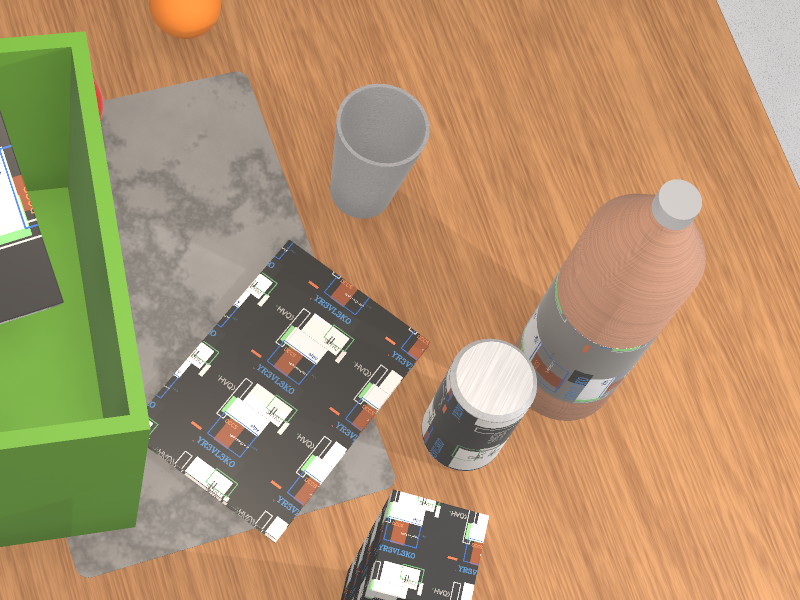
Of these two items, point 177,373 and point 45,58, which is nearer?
point 45,58

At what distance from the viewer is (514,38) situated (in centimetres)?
162.1

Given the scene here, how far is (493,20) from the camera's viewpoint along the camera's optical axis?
1625 mm

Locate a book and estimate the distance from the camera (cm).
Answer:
(281, 389), 143.9 cm

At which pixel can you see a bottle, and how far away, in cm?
(613,298), 127.6 cm

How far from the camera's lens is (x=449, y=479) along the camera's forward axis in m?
1.445

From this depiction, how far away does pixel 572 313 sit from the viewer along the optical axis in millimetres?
1333

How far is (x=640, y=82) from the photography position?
1.626 meters

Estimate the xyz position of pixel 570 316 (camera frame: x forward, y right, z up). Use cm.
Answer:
(133.8, 12.4, -1.2)

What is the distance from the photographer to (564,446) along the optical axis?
1.473 metres

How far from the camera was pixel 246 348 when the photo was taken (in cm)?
144.8

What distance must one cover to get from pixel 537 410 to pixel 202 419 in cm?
27.0

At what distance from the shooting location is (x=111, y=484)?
4.188ft

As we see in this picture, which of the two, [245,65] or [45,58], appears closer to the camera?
[45,58]

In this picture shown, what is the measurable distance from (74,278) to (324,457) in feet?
0.802

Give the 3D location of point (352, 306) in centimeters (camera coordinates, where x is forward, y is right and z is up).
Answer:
(147.9, -3.8, -0.5)

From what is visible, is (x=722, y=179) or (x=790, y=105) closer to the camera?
(x=722, y=179)

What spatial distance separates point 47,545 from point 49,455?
0.642 ft

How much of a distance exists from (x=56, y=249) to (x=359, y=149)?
0.260 m
